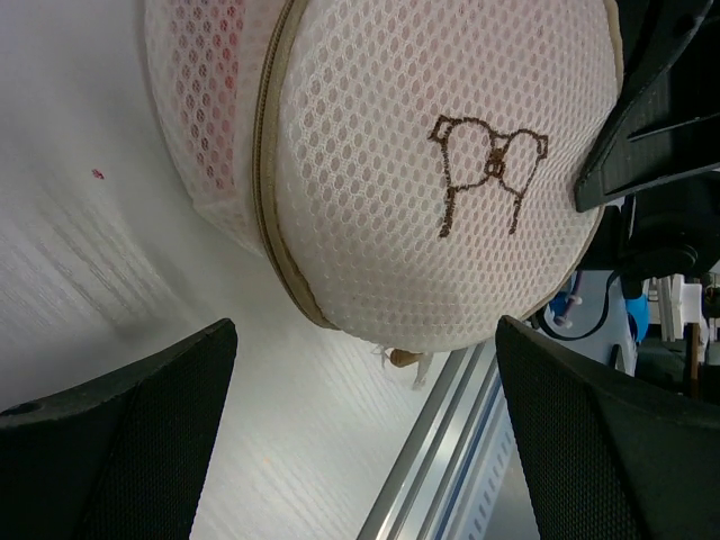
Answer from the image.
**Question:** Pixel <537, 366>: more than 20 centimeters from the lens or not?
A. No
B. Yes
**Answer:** A

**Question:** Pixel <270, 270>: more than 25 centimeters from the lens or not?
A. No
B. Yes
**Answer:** A

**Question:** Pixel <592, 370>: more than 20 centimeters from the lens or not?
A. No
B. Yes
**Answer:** A

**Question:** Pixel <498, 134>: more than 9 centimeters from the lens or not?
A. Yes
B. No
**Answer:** A

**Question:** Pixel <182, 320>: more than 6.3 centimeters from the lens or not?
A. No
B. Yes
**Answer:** B

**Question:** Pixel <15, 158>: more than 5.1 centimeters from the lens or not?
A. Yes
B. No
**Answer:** A

